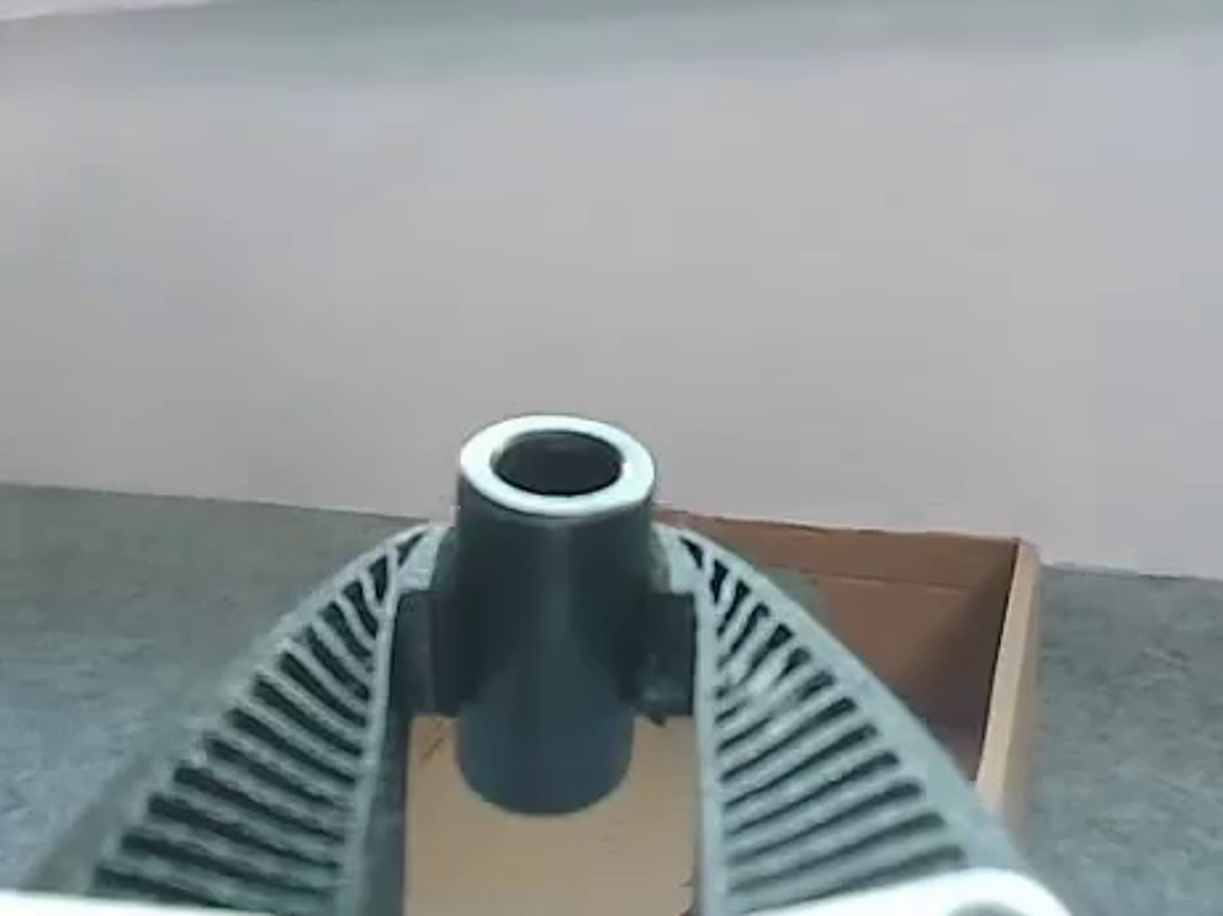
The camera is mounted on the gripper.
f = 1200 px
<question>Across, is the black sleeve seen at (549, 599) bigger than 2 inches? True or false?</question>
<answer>False</answer>
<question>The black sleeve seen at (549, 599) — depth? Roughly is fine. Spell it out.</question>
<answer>Four inches</answer>
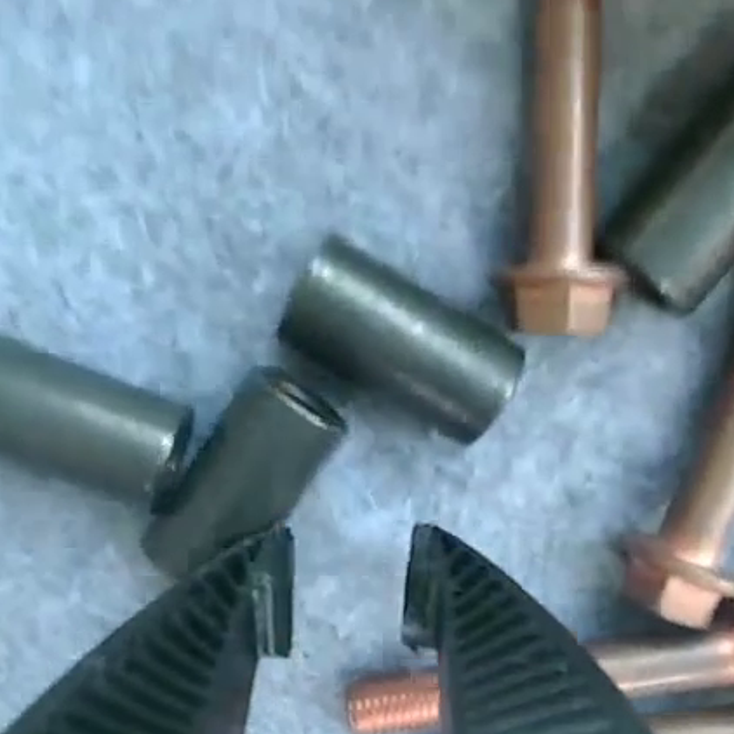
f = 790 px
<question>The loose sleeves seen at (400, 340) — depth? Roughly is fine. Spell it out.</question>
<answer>Four inches</answer>
